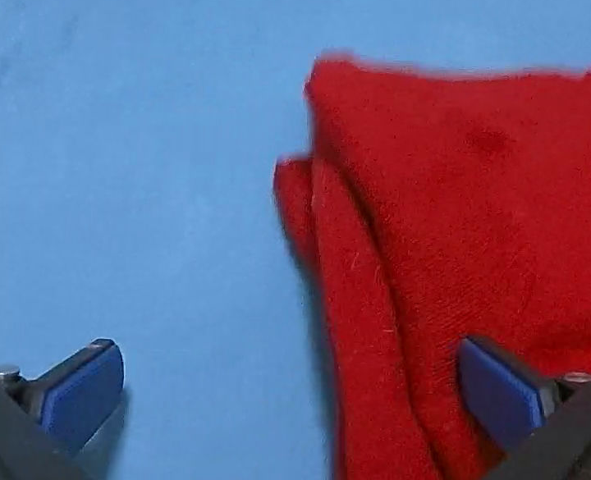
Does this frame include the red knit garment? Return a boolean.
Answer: true
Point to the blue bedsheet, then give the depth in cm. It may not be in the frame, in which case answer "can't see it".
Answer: (7, 34), 28.7 centimeters
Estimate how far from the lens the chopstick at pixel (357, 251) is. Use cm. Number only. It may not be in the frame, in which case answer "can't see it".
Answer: can't see it
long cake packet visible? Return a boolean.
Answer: false
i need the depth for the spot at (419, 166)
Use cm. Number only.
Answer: 18.9
